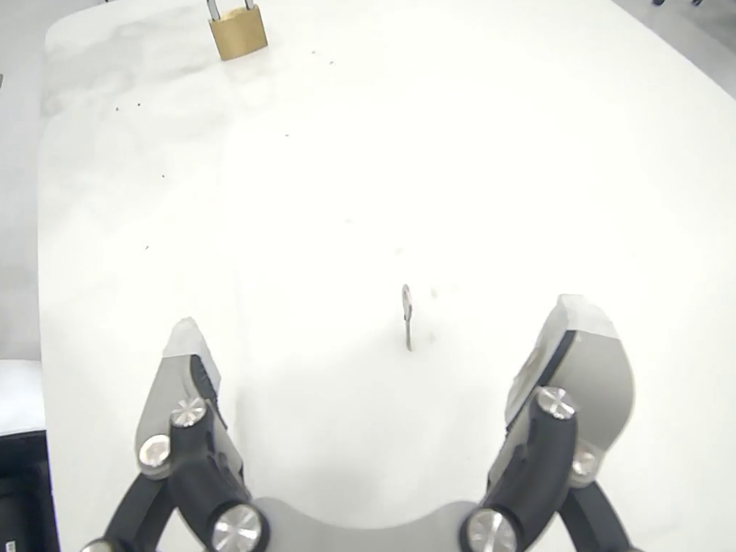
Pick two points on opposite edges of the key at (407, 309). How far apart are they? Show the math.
Physical size ≈ 3.8 cm
Opposite edges: (405, 284), (411, 350)
Size in pixels = √((411 - 405)² + (350 - 284)²) = 66 px
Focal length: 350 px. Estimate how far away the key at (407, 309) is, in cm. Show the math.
Distance = focal length · physical size / size in pixels = 350 · 3.8 / 66 = 20.2 cm
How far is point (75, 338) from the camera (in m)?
0.194
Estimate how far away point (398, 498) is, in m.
0.159
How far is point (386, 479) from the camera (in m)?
0.162
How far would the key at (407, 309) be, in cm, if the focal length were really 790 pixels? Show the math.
Distance = focal length · physical size / size in pixels = 790 · 3.8 / 66 = 45.5 cm
